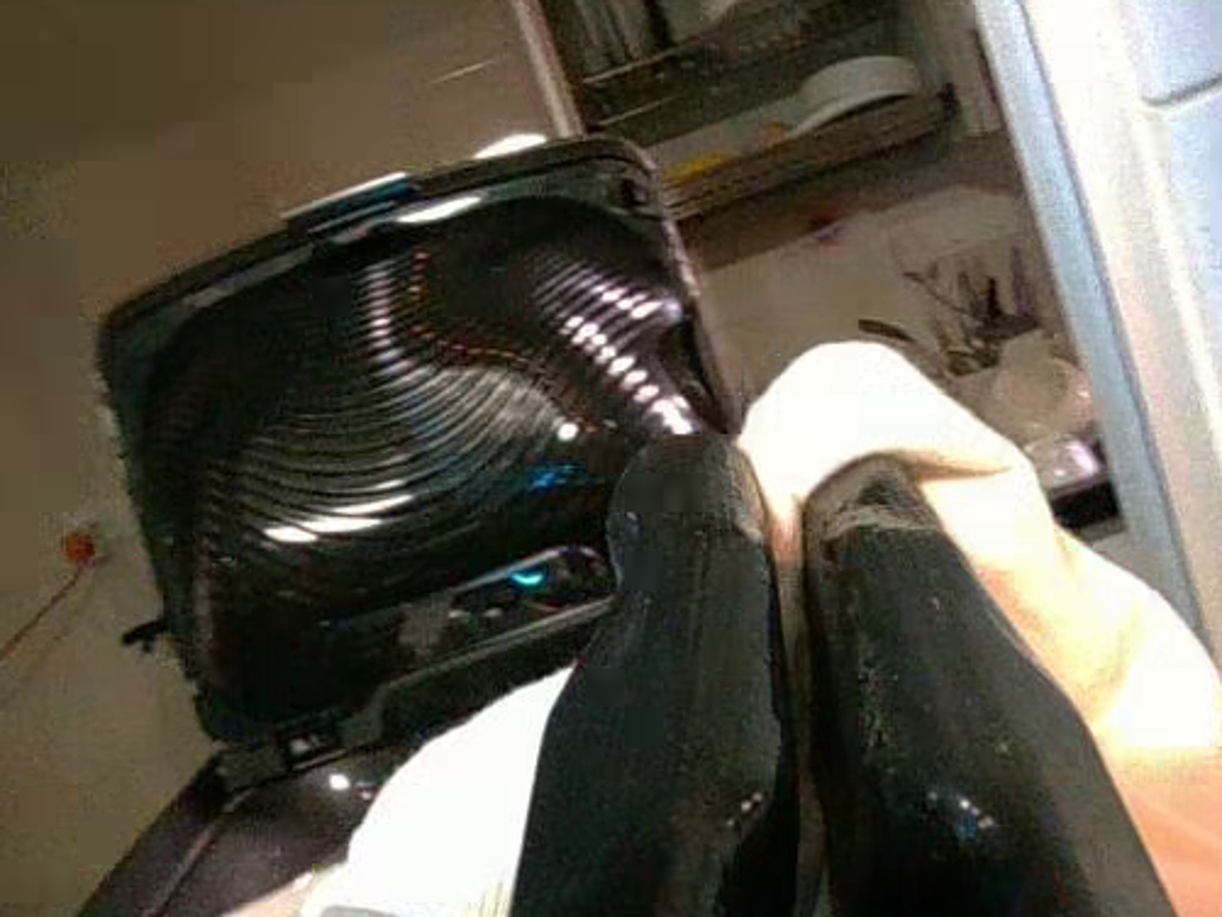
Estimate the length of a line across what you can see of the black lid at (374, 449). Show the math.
Real size: about 48.1 cm
Endpoints: (147, 541), (692, 322)
Size in pixels = sqrt((692 - 147)^2 + (541 - 322)^2) = 587 px
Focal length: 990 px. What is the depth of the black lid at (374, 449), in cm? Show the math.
Depth = focal length * real size / size in pixels = 990 * 48.1 / 587 = 81.1 cm
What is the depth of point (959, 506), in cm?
9.6
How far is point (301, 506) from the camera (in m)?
0.795
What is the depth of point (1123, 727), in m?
0.107
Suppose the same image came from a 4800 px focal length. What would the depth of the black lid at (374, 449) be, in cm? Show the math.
Depth = focal length * real size / size in pixels = 4800 * 48.1 / 587 = 393.3 cm
